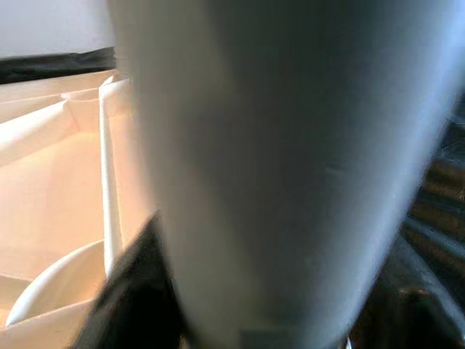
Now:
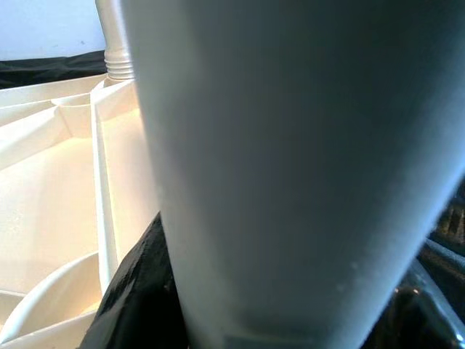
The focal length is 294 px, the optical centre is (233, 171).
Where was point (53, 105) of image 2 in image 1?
[62, 99]
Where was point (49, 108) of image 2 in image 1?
[58, 102]
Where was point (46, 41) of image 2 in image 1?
[58, 37]
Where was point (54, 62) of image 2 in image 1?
[66, 58]
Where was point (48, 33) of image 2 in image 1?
[60, 29]
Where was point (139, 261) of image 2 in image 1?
on the gripper
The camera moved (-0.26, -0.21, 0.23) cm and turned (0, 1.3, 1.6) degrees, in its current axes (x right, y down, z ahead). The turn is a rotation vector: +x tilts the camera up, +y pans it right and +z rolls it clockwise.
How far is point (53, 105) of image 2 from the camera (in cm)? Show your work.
Match in image 1: (62, 99)
Lens distortion: small
With the camera's turn undone = (62, 99) rotated by (0, -1.3, -1.6) degrees = (51, 103)
Parallax in x = 51 − 53 = -2 px, too small to triangulate
Depth ≈ 28.4 cm
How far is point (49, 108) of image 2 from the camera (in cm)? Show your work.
Match in image 1: (58, 102)
Lens distortion: small
With the camera's turn undone = (58, 102) rotated by (0, -1.3, -1.6) degrees = (47, 106)
Parallax in x = 47 − 49 = -2 px, too small to triangulate
Depth ≈ 28.1 cm
